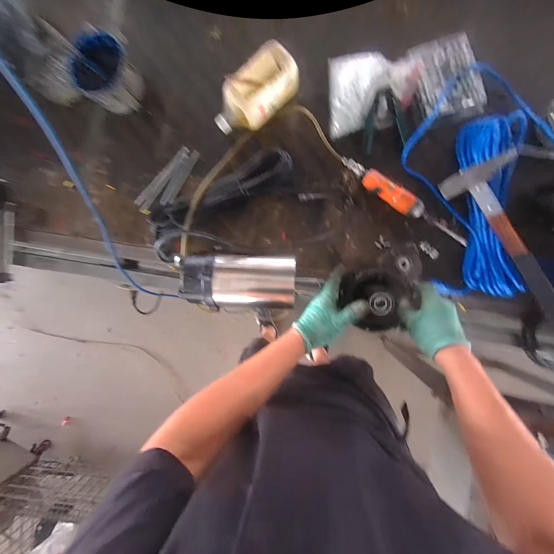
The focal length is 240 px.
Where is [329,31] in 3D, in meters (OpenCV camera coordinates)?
(0.133, -0.623, 0.603)

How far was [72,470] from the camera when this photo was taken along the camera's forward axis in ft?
4.851

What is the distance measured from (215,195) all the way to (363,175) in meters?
0.341

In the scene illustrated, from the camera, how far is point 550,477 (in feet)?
0.913

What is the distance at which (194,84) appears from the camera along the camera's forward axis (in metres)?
0.616

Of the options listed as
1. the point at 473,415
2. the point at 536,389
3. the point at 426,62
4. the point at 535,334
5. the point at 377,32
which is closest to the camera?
the point at 473,415

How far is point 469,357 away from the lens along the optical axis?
371 millimetres

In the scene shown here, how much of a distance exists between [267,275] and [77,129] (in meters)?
0.708

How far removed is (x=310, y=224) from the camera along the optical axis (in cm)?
56.8

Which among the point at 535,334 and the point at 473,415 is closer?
the point at 473,415

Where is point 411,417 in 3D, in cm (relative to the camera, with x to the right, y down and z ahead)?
(62.3, 64.8, 109.7)

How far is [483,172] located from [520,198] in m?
0.158

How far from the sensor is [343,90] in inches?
20.68

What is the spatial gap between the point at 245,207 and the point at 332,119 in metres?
0.292

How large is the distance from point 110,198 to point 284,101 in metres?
0.505

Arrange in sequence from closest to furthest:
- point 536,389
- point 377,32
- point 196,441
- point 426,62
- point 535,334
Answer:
point 196,441 < point 535,334 < point 426,62 < point 377,32 < point 536,389

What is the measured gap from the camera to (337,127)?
0.563 m

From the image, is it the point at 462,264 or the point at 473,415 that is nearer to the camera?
the point at 473,415

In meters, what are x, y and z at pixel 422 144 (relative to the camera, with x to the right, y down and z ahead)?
(0.328, -0.298, 0.533)

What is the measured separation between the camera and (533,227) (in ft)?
1.747

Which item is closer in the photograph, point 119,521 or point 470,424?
point 119,521

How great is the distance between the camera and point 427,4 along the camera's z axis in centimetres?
57.7

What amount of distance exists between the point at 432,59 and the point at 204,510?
2.835 ft
